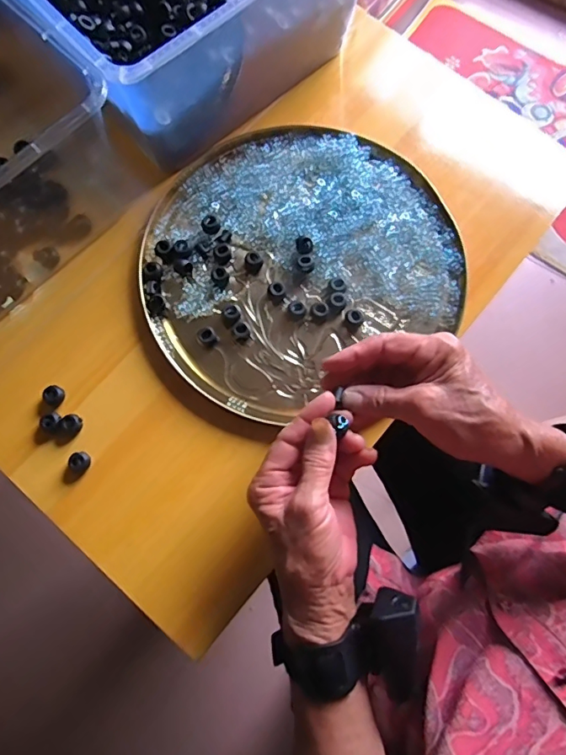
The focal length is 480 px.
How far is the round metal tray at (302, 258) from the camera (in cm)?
45.2
